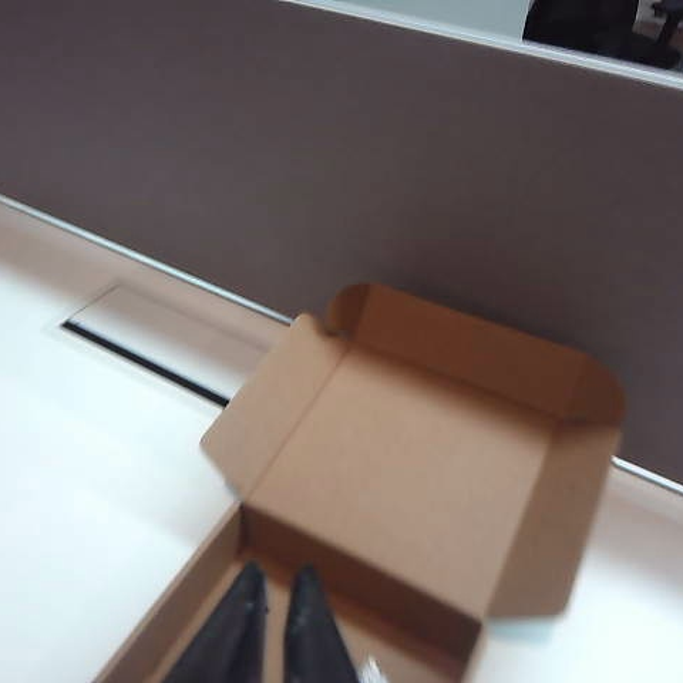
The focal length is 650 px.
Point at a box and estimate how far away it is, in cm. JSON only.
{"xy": [416, 448], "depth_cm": 51.8}
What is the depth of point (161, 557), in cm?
52.2
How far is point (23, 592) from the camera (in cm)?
49.7
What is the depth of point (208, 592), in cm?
49.7
